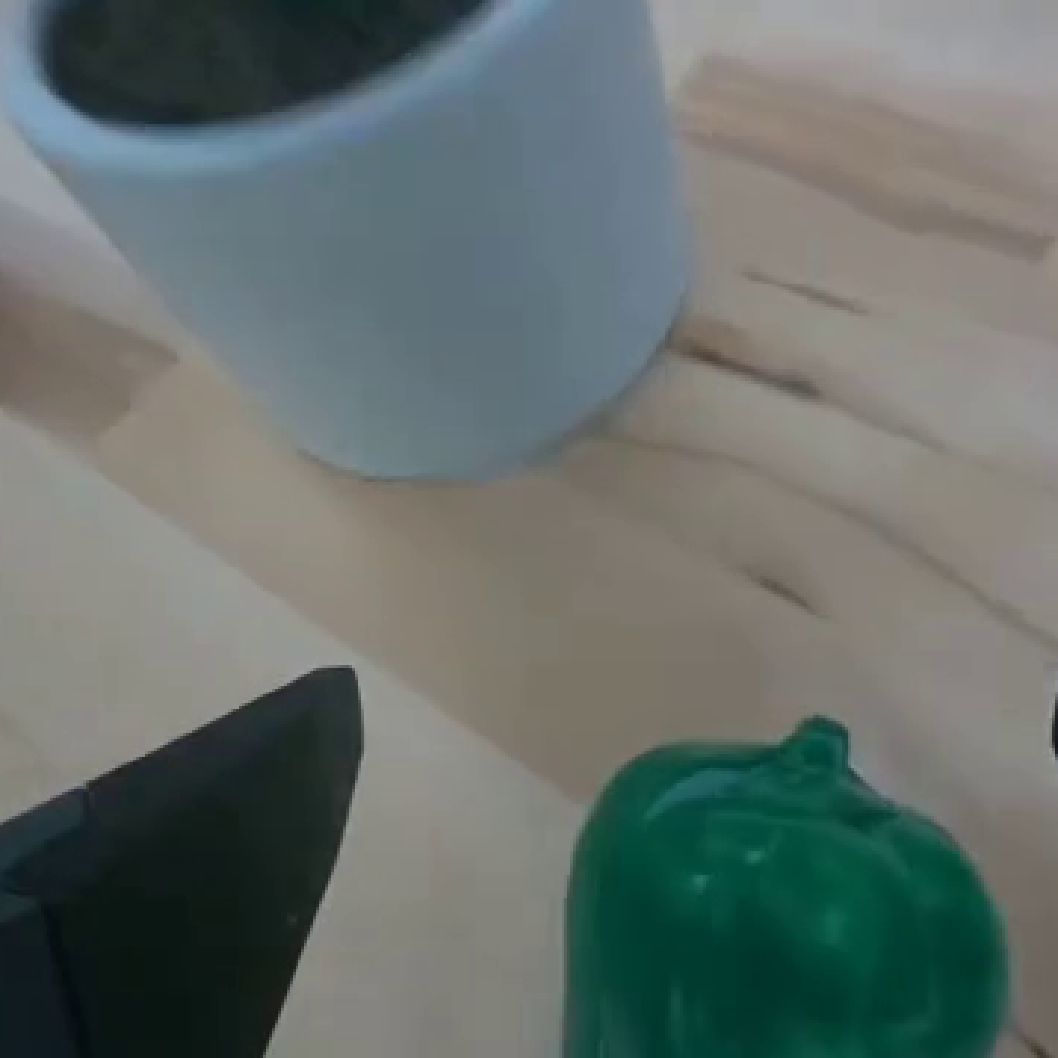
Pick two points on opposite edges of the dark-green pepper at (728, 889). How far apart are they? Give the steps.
Real span ≈ 4.4 cm
Edge pixels: (568, 889), (985, 889)
Span in pixels = 985 − 568 = 417 px
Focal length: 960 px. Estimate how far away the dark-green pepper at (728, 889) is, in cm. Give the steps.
Distance = focal length × real span ÷ span in pixels = 960 × 4.4 ÷ 417 = 10.1 cm
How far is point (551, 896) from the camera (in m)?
0.139
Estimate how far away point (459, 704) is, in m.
0.156
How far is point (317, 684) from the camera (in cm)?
9.9
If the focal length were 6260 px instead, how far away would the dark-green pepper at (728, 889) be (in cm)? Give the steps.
Distance = focal length × real span ÷ span in pixels = 6260 × 4.4 ÷ 417 = 66.1 cm
